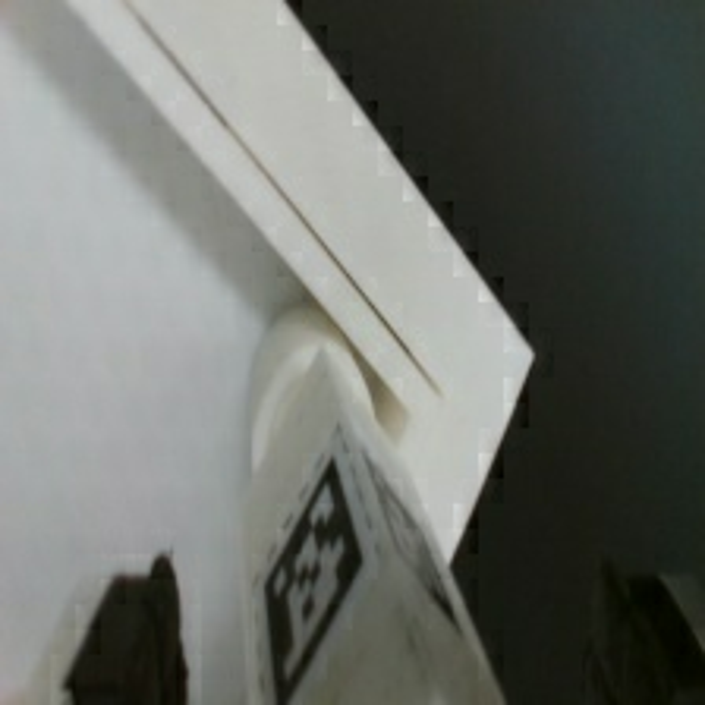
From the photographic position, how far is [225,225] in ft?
0.476

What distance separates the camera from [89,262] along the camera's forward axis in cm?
13.9

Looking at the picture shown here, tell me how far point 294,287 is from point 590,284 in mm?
105

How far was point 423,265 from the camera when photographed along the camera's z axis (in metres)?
0.131

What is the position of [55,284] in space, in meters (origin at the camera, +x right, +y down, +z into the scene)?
(-0.083, -0.010, 0.138)

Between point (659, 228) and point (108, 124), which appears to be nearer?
point (108, 124)

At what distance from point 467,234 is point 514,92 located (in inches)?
1.14

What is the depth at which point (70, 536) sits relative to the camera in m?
0.148

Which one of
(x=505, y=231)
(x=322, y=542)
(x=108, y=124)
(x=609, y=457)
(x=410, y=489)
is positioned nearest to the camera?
(x=322, y=542)

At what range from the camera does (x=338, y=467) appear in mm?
95

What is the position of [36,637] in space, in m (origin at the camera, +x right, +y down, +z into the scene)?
(-0.097, 0.049, 0.150)

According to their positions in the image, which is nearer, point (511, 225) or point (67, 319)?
point (67, 319)

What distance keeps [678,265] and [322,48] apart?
13.8cm

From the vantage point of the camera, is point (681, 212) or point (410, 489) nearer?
point (410, 489)

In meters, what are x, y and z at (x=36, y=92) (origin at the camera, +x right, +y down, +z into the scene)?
(-0.084, -0.037, 0.130)

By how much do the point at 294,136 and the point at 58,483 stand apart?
92mm

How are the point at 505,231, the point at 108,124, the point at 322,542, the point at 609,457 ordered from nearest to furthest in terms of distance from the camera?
the point at 322,542 < the point at 108,124 < the point at 505,231 < the point at 609,457

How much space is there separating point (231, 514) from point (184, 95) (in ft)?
0.251

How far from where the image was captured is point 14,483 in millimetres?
142

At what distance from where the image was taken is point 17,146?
131 mm

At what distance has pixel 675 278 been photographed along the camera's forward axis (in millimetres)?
184

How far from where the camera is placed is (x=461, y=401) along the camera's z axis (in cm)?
14.0
